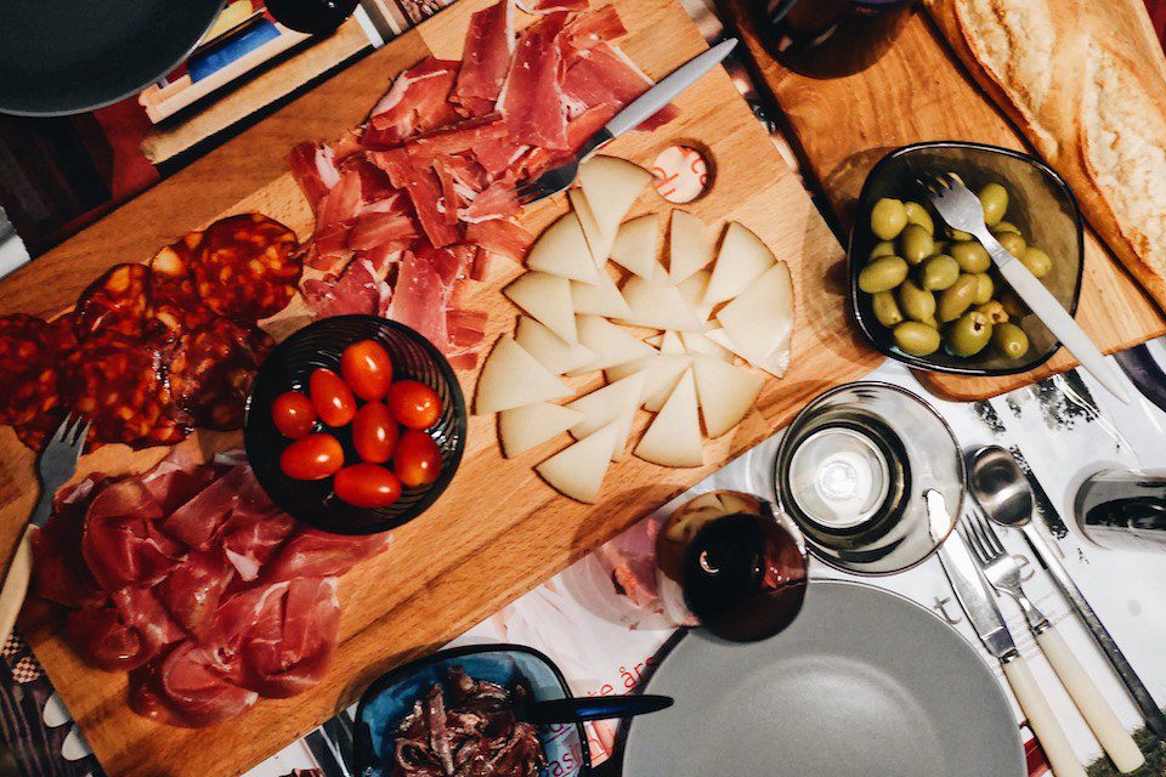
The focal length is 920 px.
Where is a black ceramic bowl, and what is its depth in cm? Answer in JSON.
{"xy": [1024, 211], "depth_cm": 54.9}
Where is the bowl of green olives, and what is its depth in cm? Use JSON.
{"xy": [954, 270], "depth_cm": 51.2}
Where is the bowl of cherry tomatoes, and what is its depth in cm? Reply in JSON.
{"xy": [355, 425], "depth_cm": 52.6}
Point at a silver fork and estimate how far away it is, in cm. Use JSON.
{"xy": [1052, 644], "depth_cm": 58.4}
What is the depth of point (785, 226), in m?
0.57
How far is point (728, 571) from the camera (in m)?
0.52
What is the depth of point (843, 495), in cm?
59.2
